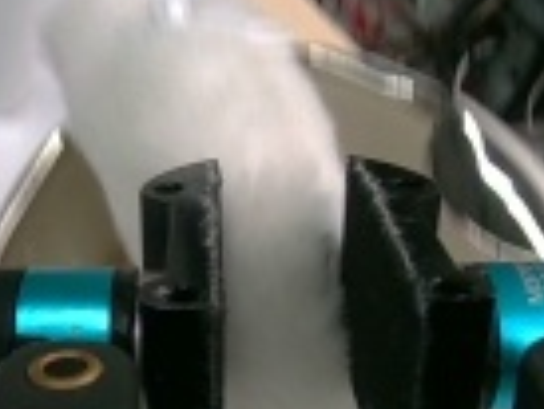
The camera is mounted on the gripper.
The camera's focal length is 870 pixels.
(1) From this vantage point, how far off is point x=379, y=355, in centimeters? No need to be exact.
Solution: Its depth is about 10 centimeters.
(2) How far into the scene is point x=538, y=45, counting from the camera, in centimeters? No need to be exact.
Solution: It's 146 centimeters away.
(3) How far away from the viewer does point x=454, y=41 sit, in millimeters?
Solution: About 1557 millimeters from the camera.
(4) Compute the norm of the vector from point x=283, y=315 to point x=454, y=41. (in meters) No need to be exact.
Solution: Approximately 1.51 meters.
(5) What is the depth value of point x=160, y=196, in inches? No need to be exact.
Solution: Roughly 4 inches from the viewpoint.
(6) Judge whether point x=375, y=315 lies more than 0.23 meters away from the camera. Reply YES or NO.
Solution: NO
